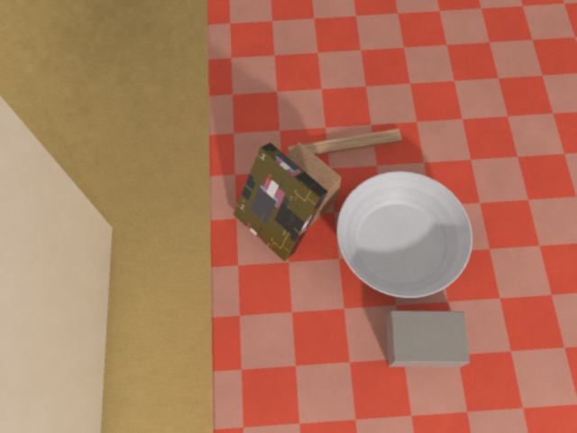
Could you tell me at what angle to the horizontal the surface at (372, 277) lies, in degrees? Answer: 49°
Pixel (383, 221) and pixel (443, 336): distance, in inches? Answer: 4.6 in
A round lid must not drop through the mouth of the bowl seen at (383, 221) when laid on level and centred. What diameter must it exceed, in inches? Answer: 4.4 in
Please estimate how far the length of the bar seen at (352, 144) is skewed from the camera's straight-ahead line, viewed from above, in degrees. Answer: 82°
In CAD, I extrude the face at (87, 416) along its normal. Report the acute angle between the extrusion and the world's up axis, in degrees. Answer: 90°
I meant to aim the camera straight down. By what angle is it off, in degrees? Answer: 22°
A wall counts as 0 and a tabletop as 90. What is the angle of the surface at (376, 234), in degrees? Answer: 90°
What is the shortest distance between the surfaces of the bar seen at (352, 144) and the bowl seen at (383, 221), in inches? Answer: 2.1 in
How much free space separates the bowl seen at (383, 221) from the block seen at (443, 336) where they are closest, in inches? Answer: 0.4 in
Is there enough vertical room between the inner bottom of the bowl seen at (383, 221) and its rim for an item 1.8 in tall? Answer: no
